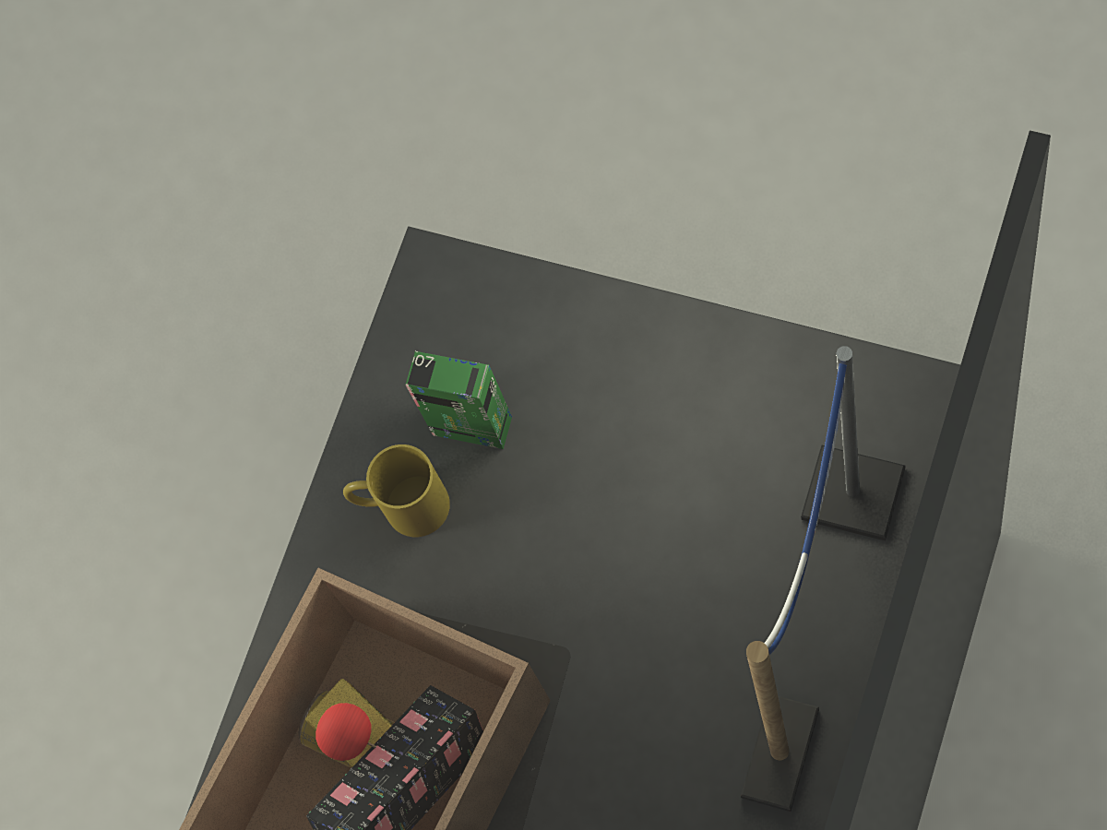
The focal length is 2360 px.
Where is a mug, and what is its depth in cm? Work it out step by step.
Location: (404, 491)
Edges: (371, 462), (437, 528)
Size in pixels = √((437 − 371)² + (528 − 462)²) = 93 px
Physical size ≈ 11.3 cm
Distance = focal length × physical size / size in pixels = 2360 × 11.3 / 93 = 286.8 cm
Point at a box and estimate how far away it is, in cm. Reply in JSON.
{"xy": [459, 399], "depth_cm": 265.2}
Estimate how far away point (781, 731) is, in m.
2.48
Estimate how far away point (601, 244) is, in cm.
355.5
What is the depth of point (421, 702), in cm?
257.4
